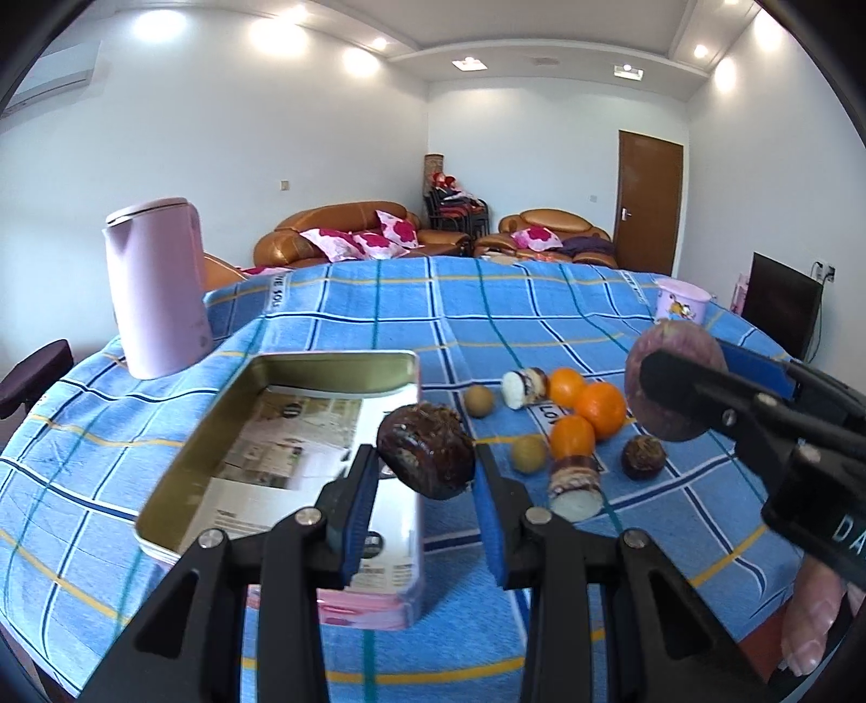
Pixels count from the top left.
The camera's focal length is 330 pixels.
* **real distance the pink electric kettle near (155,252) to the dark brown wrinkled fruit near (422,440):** 38.3 cm.
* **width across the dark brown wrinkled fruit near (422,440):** 2.7 cm.
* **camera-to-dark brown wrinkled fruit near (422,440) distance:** 10.4 cm.
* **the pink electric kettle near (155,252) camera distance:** 26.9 cm.
